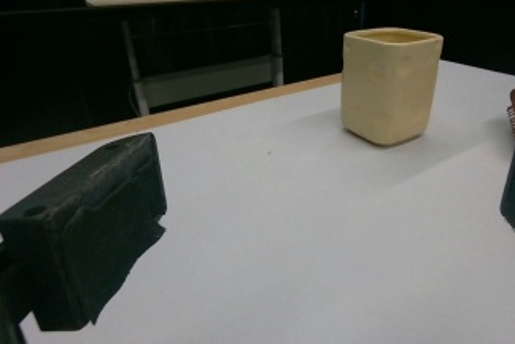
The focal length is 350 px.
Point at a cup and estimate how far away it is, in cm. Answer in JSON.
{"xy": [388, 85], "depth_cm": 33.8}
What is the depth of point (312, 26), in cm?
235.6
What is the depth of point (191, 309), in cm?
19.9
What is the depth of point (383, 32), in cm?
39.8
